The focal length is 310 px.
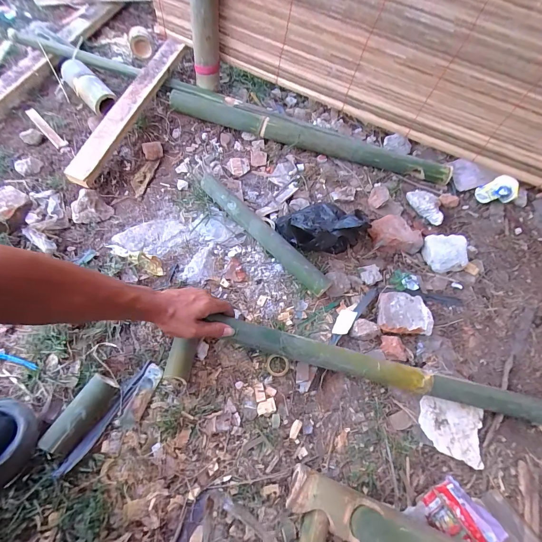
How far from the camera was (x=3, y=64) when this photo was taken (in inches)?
32.91

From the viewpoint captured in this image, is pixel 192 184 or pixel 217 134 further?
pixel 217 134

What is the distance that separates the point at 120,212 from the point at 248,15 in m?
0.523

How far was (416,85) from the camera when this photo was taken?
0.751 m

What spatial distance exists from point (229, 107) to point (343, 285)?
0.578 meters

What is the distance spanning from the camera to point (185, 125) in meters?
0.857

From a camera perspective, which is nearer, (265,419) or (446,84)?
(265,419)

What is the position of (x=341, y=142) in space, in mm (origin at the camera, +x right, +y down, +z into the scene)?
(187, -339, 817)

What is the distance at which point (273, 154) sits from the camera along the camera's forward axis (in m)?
0.846

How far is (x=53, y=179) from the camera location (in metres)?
0.709

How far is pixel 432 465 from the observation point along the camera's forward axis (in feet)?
1.722

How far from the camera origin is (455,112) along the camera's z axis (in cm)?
72.1

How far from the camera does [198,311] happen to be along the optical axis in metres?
0.473

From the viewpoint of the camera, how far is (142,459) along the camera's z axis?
1.547 ft

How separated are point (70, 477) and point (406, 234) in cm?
76.2

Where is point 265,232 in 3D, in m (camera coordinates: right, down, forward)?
(-0.012, -0.085, 0.682)

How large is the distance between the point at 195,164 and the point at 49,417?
606 mm

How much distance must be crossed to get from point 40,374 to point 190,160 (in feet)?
1.878

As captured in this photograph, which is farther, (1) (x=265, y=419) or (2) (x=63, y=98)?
(2) (x=63, y=98)

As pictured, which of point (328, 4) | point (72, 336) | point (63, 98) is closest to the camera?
point (72, 336)

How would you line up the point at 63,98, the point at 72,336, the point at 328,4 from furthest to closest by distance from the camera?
the point at 63,98
the point at 328,4
the point at 72,336

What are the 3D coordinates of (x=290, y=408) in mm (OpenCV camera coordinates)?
(34, 243, 546)

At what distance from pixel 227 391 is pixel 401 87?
80.2 centimetres
